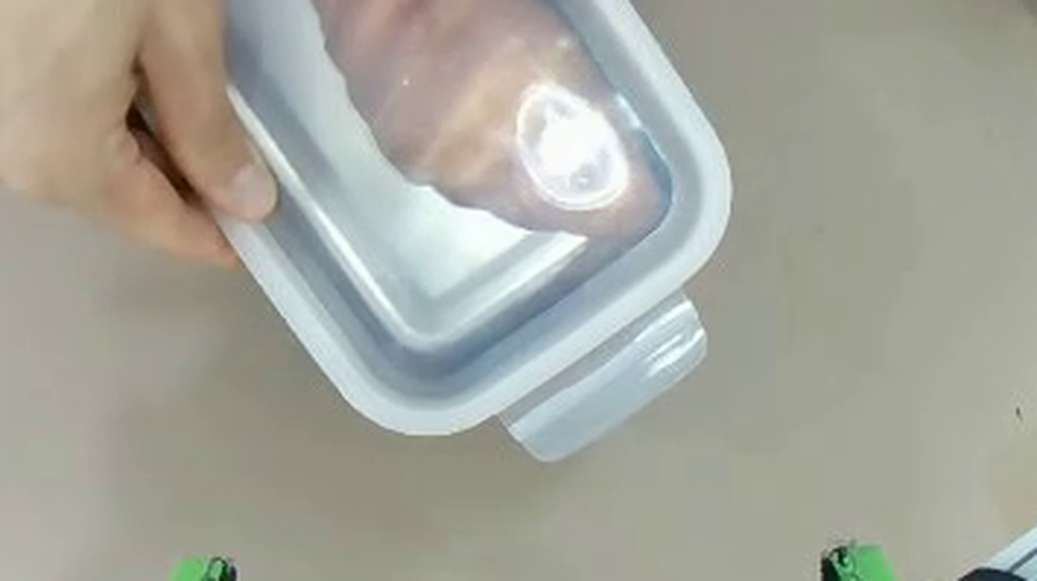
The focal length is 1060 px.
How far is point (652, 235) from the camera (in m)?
0.332
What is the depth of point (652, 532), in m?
0.382
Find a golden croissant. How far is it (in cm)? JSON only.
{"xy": [454, 83], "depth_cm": 31.1}
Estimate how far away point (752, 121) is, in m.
0.363
